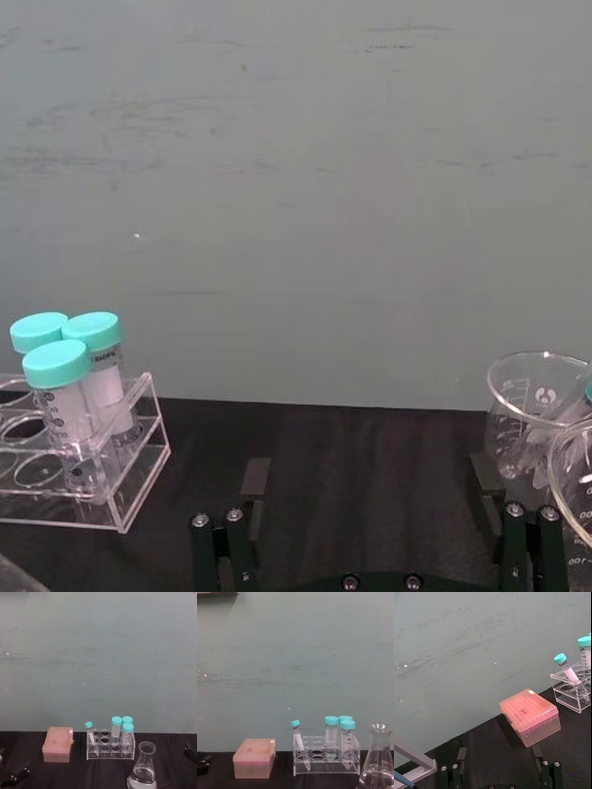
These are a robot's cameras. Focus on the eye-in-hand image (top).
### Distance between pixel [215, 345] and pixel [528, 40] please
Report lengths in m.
0.573 m

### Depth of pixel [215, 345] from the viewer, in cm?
75.4 cm

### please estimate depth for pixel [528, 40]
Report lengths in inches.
20.3 in

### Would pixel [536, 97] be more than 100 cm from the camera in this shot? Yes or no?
no

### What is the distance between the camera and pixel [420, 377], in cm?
72.6 cm

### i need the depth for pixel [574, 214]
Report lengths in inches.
23.2 in

